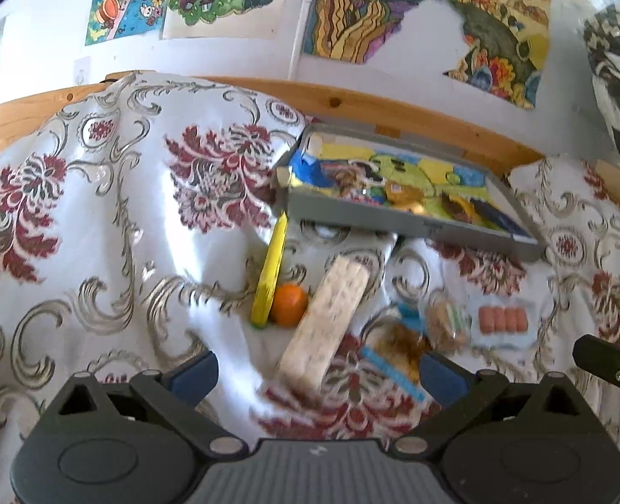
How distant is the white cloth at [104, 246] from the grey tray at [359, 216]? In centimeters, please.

about 26.7cm

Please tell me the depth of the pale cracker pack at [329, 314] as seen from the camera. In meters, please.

about 0.251m

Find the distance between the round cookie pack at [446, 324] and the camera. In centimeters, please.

about 26.4cm

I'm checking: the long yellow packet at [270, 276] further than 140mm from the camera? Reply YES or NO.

YES

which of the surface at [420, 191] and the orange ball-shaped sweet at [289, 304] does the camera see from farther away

the surface at [420, 191]

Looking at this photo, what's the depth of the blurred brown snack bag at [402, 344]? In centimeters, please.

about 26.6cm

